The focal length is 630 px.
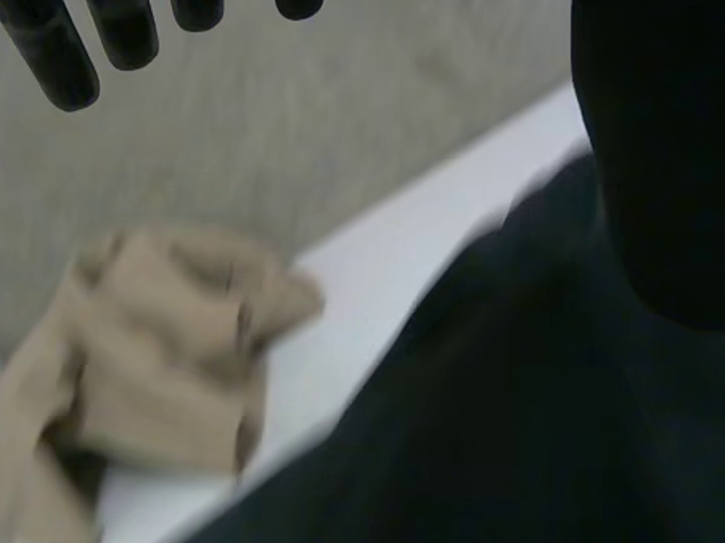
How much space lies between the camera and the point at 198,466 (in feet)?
1.427

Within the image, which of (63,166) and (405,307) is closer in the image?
(405,307)

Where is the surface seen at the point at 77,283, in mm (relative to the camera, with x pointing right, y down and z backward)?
(-225, 10, -484)

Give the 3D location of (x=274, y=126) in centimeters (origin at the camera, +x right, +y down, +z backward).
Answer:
(-9.8, -16.1, -68.5)

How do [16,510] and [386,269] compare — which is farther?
[386,269]

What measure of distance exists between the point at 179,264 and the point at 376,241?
212 mm

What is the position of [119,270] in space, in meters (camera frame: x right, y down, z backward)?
(-0.200, -0.001, -0.505)

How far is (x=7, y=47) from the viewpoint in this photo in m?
0.588

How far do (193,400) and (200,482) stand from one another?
0.231 ft

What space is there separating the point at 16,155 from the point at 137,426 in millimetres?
350

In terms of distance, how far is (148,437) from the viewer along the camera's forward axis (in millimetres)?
449

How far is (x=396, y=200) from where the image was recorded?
0.733m

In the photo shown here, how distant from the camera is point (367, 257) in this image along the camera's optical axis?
0.640 m

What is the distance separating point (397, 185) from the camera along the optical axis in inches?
29.43

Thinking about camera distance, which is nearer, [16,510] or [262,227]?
[16,510]

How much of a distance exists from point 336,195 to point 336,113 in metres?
0.094

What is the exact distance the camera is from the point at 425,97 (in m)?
0.721

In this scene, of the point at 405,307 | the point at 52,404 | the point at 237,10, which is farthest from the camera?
the point at 237,10

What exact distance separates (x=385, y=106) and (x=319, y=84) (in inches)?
3.17

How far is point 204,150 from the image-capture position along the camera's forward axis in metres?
0.674

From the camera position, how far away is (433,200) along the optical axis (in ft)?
2.213

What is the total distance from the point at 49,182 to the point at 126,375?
31.6 centimetres

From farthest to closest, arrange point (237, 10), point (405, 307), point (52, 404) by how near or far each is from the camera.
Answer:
point (237, 10) > point (405, 307) > point (52, 404)
